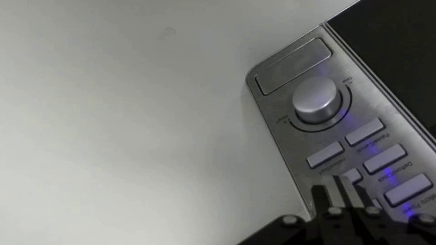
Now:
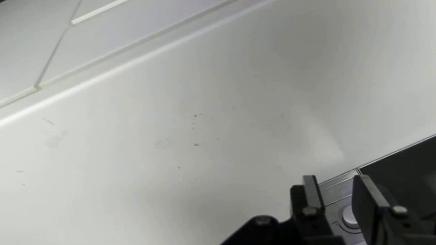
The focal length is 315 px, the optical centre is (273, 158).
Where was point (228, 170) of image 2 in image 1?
[55, 41]
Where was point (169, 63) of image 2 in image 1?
out of view
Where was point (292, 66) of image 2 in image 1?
out of view
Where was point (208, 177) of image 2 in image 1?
[20, 61]
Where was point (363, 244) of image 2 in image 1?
[334, 149]
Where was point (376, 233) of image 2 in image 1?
on the gripper
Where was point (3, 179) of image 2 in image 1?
out of view
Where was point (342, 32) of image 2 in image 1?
out of view
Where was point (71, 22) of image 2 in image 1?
out of view
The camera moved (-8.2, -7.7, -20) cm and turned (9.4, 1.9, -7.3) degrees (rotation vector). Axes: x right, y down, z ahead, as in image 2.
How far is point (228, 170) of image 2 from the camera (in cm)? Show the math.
In image 1: (55, 41)
Lens distortion: small
Corrected for the turn = (55, 41) rotated by (-9.4, -1.9, 7.3) degrees = (64, 69)
Disparity in x = 64 − 228 = -164 px
Pixels from centre = 64 − 273 = -209 px
Depth = (focal length × move right − pixels from centre × move ahead) / disparity = (315 × (-8.2) − (-209) × (-20)) / (-164) = (-2583 − 4180) / (-164) = -6763 / (-164) = 41.2 cm
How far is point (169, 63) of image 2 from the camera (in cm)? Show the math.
In image 1: out of view, so can't triangulate
Depth by eye ≈ 30.5 cm
